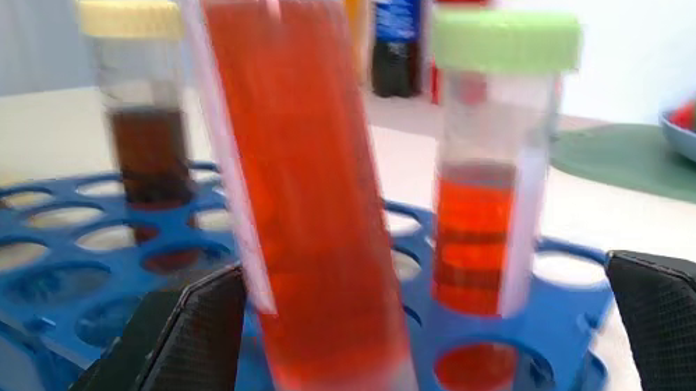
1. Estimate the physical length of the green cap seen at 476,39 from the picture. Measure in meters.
0.033 meters
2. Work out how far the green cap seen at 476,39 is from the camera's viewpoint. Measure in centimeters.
12.0 centimeters
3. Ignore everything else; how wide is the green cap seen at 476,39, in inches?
0.5 inches
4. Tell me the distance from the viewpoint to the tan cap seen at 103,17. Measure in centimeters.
18.2 centimeters
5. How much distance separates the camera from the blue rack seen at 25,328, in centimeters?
13.8 centimeters
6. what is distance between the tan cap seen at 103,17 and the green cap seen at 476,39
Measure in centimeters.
13.2 centimeters
